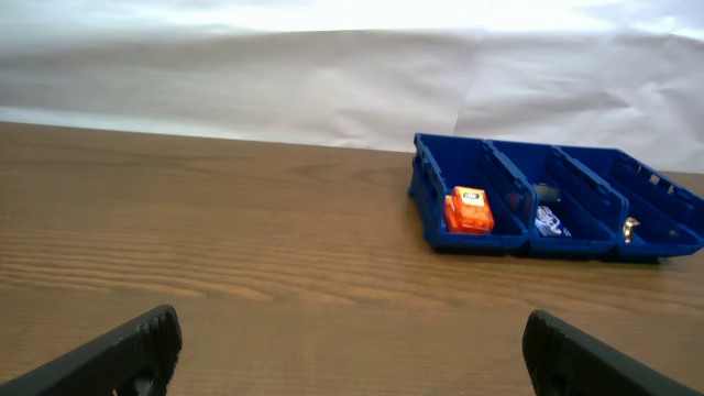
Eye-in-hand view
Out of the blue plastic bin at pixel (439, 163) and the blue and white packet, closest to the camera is the blue and white packet.
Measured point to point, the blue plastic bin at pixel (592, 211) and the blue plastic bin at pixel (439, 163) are 0.189 meters apart.
